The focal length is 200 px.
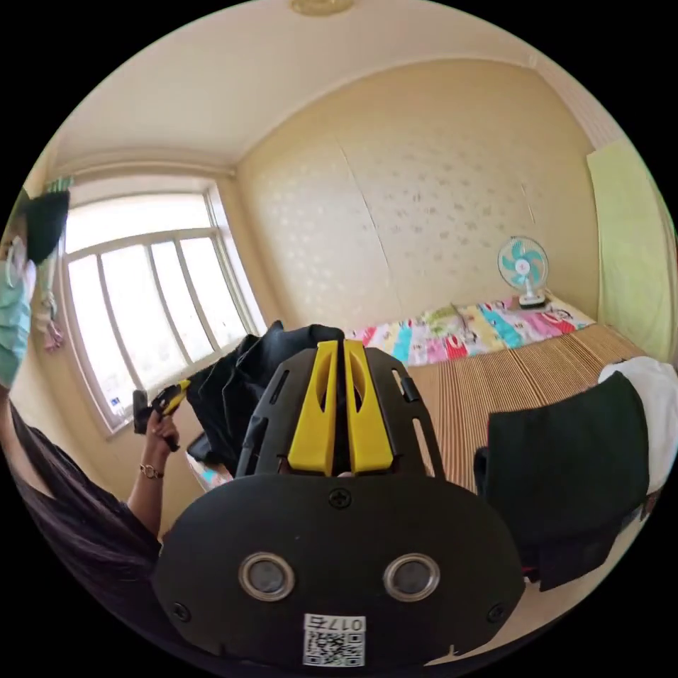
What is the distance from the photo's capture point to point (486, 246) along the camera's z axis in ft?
4.013

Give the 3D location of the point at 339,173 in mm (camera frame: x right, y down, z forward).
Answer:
(-1, -1514, 1457)

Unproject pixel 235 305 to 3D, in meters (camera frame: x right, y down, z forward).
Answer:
(-1.167, -0.384, 2.044)

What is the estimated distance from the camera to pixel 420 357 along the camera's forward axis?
1.042m

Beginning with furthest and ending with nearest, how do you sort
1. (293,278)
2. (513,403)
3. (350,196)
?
(293,278), (350,196), (513,403)

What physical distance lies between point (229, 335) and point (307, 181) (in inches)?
69.15

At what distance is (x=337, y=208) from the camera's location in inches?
63.58

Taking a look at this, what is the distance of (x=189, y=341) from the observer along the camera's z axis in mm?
1546

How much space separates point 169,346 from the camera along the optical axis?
1.388m

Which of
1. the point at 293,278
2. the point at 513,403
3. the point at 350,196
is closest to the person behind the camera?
the point at 513,403

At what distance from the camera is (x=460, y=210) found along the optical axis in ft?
3.967

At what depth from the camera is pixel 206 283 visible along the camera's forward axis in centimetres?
178.3

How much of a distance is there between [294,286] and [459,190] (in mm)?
1837

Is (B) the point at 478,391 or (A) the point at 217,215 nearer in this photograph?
(B) the point at 478,391

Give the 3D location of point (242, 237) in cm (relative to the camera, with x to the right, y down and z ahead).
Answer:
(-110.0, -115.3, 194.8)

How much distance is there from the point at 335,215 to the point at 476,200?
123.2cm

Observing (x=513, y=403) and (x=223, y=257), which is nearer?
(x=513, y=403)

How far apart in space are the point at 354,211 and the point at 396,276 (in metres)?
0.698

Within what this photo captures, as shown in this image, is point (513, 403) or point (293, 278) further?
point (293, 278)

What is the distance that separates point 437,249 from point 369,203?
706mm

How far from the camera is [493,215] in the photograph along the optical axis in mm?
1099

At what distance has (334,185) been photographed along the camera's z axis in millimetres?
1525

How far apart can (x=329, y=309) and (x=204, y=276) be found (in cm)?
140.0
